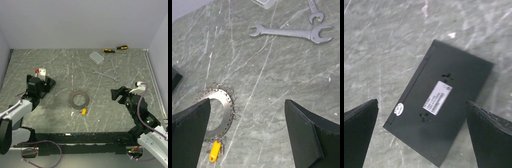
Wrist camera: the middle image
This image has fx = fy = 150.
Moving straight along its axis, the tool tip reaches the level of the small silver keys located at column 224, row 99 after 0.143 m.
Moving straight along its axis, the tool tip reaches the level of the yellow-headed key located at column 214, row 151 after 0.024 m.
